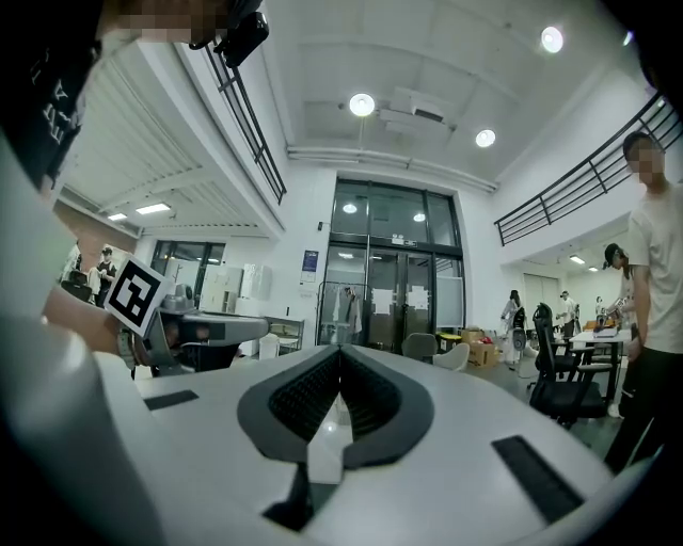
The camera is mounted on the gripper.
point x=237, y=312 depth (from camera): 250 cm.
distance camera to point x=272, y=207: 259 cm.
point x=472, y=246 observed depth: 338 cm.
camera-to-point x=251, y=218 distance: 248 cm.
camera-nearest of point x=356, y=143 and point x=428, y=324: Point x=428, y=324.
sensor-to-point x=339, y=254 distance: 361 cm.
